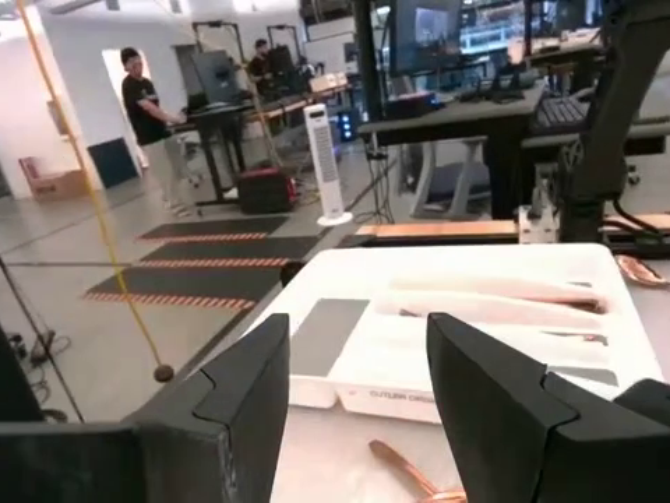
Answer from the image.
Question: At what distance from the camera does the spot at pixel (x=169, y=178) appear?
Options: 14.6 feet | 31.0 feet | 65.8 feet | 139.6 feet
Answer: 14.6 feet

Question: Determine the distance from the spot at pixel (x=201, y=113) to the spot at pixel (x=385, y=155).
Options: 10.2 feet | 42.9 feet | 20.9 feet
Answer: 10.2 feet

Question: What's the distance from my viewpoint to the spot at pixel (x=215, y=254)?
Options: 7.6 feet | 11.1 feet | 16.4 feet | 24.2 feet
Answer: 11.1 feet

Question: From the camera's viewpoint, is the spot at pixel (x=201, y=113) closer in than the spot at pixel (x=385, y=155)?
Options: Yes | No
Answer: No

